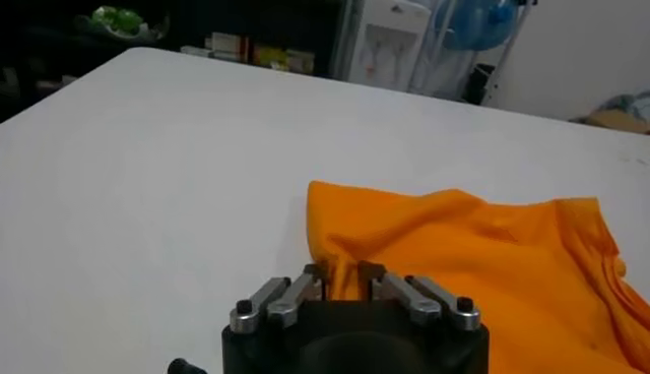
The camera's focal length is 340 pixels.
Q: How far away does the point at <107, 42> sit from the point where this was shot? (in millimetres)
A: 1485 mm
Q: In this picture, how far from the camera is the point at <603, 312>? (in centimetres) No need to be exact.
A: 25 cm
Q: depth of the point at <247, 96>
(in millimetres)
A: 461 mm
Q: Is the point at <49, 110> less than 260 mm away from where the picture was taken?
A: no
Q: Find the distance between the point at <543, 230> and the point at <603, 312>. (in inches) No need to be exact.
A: 3 in
